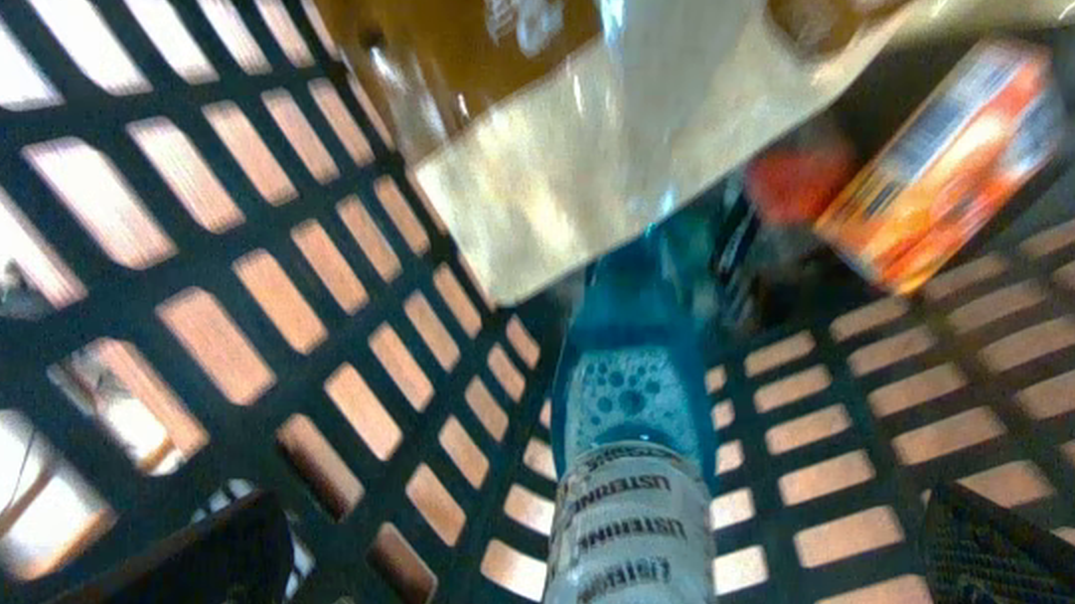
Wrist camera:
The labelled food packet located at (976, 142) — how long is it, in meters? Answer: Around 0.100 meters, longest side.
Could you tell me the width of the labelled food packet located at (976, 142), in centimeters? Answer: Close to 4.4 centimeters.
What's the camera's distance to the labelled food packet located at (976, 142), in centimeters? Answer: Looks like 21.0 centimeters.
